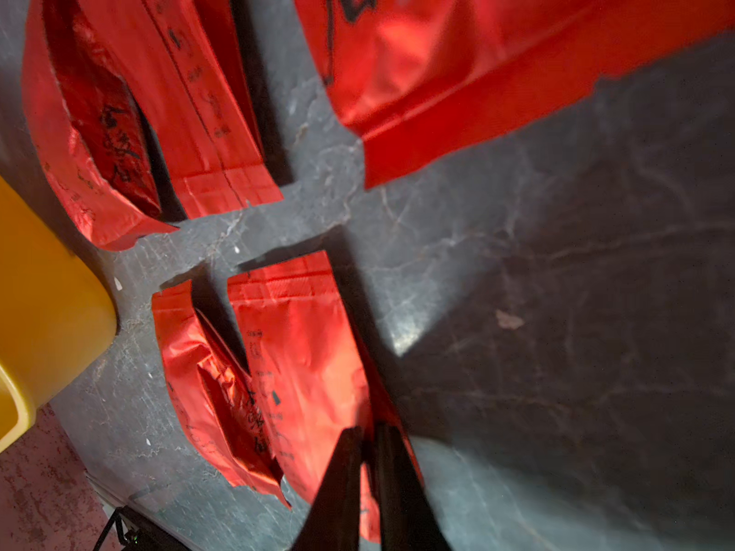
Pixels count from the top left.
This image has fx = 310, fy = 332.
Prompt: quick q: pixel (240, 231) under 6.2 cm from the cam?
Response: No

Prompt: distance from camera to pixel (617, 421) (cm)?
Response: Around 6.8 cm

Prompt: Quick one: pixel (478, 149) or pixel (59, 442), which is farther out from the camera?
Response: Pixel (59, 442)

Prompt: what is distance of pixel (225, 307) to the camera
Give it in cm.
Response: Around 13.4 cm

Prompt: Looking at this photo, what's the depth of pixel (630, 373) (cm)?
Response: Around 6.4 cm

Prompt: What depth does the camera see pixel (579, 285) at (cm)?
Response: Around 6.3 cm

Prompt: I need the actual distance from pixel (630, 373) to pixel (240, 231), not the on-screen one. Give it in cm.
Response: Around 11.6 cm

